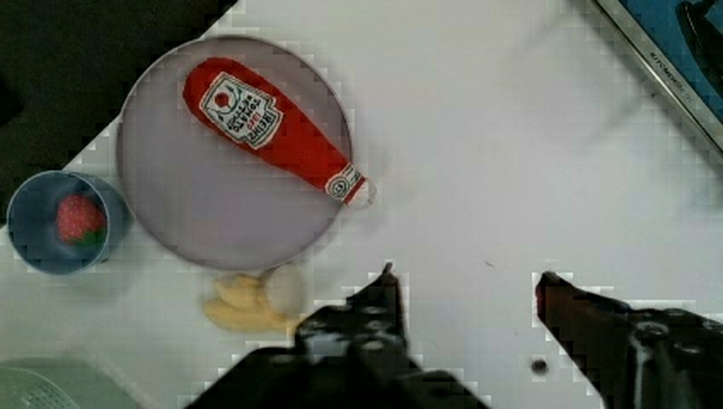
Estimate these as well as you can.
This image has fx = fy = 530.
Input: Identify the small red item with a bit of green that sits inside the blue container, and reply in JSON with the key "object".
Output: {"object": "strawberry"}
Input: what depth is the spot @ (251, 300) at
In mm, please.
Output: 574 millimetres
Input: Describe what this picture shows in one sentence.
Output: A robot gripper hovers over a white table holding a round plate with a red ketchup bottle on it, a blue cup with a strawberry inside, and a few other items around the edges.
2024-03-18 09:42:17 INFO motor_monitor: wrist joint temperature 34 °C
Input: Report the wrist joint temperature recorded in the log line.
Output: The log records a wrist joint temperature of 34 °C.
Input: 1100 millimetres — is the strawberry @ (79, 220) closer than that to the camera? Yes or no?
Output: Yes
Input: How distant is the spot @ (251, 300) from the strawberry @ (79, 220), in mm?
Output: 198 millimetres
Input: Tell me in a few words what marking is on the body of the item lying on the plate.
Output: A white label with dark lettering
